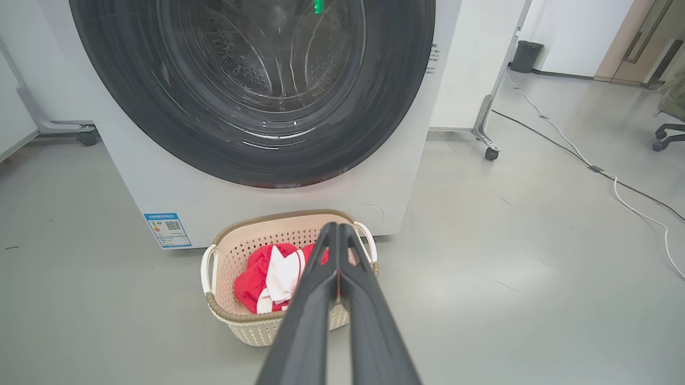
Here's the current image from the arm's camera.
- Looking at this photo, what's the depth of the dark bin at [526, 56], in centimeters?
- Around 273.2 cm.
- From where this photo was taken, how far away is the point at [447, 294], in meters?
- Around 0.575 m.
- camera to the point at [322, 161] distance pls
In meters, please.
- Around 0.461 m.
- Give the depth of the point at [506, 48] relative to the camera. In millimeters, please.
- Around 979 mm.
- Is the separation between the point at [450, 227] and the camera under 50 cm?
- No.
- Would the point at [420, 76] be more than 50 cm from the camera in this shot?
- No.
